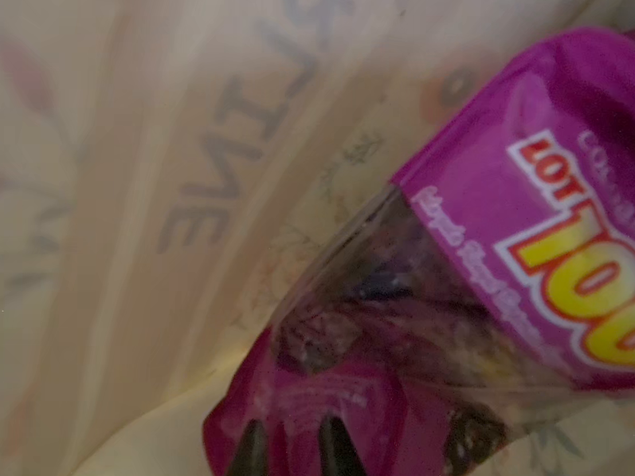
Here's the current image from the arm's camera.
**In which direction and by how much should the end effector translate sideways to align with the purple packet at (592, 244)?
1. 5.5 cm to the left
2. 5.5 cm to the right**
2. 5.5 cm to the right

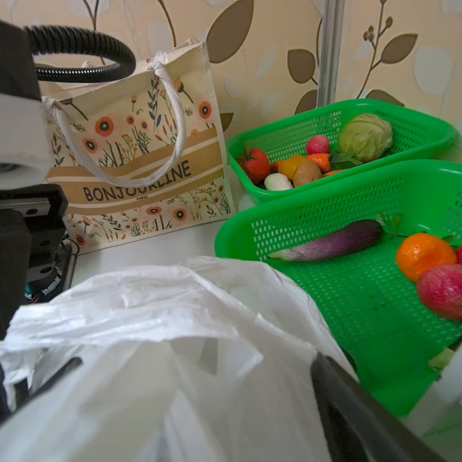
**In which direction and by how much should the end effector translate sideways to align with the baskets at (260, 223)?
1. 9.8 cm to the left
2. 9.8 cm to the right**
2. 9.8 cm to the right

